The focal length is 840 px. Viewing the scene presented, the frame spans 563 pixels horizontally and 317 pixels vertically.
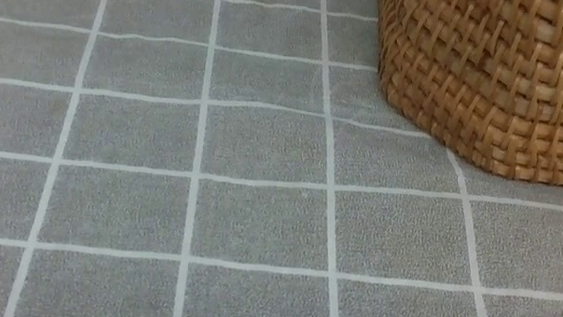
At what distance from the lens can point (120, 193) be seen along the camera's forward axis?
0.909ft

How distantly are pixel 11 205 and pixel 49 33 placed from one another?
9.8 cm

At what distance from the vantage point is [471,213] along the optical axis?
11.58 inches

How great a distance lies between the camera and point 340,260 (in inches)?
10.57

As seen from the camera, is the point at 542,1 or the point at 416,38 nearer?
the point at 542,1

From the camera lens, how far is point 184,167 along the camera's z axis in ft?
0.955

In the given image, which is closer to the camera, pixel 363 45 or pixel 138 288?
pixel 138 288

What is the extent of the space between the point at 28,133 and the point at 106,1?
0.092m

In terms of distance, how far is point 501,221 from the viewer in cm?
29.4

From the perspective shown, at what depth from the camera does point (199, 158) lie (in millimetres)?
296

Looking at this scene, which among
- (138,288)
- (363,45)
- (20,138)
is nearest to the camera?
(138,288)

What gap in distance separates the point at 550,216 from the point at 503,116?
40 mm

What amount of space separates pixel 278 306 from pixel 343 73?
12.7 centimetres

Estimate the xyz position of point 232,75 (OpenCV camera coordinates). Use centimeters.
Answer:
(-1.9, -3.3, 33.5)

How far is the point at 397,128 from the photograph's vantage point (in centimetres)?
32.6

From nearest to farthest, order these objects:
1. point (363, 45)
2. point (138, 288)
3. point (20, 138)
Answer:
1. point (138, 288)
2. point (20, 138)
3. point (363, 45)

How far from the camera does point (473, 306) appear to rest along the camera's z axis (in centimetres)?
26.3

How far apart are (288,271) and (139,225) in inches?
1.97

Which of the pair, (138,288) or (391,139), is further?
(391,139)

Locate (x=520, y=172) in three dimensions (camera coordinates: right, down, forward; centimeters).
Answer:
(8.6, 0.5, 30.6)

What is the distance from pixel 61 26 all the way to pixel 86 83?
3.9cm

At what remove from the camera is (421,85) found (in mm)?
318

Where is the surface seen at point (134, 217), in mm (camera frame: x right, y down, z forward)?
(-47, 19, 270)
